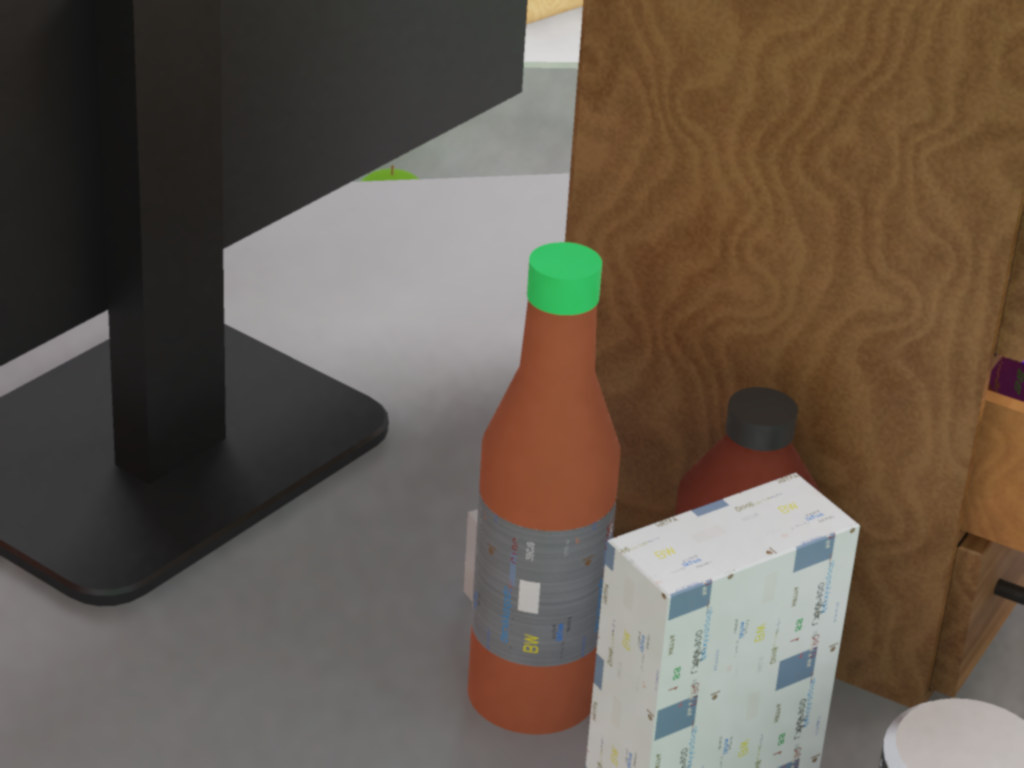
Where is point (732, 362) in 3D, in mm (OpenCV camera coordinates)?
(99, -10, 1085)

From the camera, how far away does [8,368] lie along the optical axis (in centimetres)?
132.0

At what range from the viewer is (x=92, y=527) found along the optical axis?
119.0 centimetres

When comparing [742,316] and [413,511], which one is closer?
[742,316]

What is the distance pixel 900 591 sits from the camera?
1.10 m

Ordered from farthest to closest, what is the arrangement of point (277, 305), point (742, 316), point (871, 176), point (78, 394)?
point (277, 305), point (78, 394), point (742, 316), point (871, 176)

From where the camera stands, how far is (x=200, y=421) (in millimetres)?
1235

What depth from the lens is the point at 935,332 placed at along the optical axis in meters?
1.02

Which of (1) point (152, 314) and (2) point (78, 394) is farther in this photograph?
(2) point (78, 394)

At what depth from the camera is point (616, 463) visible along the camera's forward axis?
40.81 inches

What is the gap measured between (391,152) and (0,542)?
0.31 meters

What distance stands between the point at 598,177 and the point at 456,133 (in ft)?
4.42

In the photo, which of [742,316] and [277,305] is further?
[277,305]

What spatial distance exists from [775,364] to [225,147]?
1.026 feet

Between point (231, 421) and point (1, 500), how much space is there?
13.2 cm

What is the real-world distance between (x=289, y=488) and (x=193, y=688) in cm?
14.9

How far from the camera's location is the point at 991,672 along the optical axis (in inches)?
45.27

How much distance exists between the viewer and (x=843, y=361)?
105.4cm

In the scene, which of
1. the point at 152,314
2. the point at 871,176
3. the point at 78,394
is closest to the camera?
the point at 871,176

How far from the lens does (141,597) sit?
1.16 m

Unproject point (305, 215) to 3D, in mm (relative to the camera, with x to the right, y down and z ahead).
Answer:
(-126, -103, 1478)

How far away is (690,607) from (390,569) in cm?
31.6

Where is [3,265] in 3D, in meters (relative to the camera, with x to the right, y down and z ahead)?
(-0.234, -0.054, 1.114)
